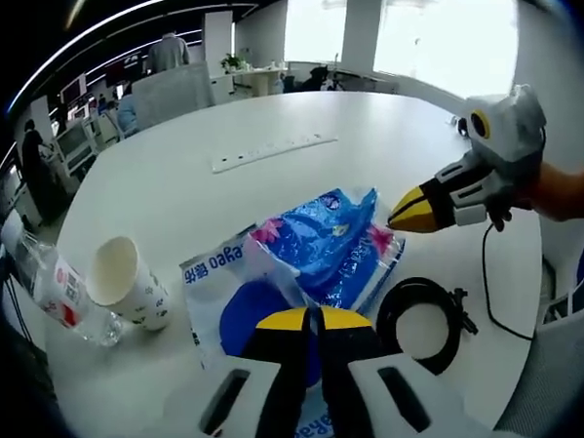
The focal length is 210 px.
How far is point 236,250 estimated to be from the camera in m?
0.21

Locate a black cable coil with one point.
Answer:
(418,317)

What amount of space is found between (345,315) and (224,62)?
12.136ft

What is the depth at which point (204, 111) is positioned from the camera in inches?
28.03

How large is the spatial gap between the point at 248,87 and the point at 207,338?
17.322 ft

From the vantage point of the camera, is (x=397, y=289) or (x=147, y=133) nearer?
(x=397, y=289)

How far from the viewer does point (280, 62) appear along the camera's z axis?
2750mm

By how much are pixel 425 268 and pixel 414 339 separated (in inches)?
3.70

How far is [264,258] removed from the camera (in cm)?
14.6

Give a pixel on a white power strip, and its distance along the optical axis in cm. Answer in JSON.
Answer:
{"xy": [262, 149], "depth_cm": 41.8}

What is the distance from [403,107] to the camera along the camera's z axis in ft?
2.86

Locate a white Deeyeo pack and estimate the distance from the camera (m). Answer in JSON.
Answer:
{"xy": [216, 285], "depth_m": 0.190}

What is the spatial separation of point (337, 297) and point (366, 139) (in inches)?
17.88

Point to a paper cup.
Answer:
[125, 285]

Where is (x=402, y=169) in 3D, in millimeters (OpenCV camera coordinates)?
(226, -104, 374)

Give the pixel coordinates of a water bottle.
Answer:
(58, 295)

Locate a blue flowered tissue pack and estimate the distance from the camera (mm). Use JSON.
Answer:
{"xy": [325, 242], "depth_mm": 169}

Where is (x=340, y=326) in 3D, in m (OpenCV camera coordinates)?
(0.022, 0.050, 0.085)

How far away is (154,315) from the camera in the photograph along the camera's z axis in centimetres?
14.2

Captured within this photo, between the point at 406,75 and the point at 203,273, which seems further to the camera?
the point at 406,75

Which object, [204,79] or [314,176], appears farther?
[204,79]

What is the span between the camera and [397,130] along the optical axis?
22.06 inches

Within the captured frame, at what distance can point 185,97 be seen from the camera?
2.799 ft
